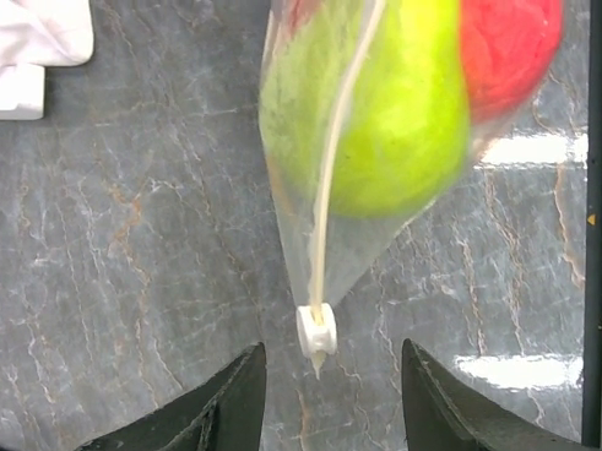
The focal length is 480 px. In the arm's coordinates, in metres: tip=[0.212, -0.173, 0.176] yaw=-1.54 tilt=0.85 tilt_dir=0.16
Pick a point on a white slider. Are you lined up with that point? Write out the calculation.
White slider: at (316, 331)
Going straight down, the gripper lands at: (373, 315)
Offset right in the image ≈ -0.003 m
Offset up in the image ≈ 0.008 m (measured in the arm's xy plane; from this camera angle, the point appears below the landing spot)
Image right, in the arm's axes = (cos(yaw), sin(yaw)) = (cos(-1.54), sin(-1.54)) = (0.031, -1.000)
Image up, in the arm's axes = (-sin(yaw), cos(yaw)) = (1.000, 0.031)
Move = offset right · image right + offset up · image up = -0.003 · (0.031, -1.000) + 0.008 · (1.000, 0.031) = (0.008, 0.003) m
New position = tip + move = (0.212, -0.173) + (0.008, 0.003) = (0.220, -0.170) m
Distance to move = √(0.008² + 0.003²) = 0.009 m
Lined up (within 0.02 m)? 0.009 < 0.02, so yes
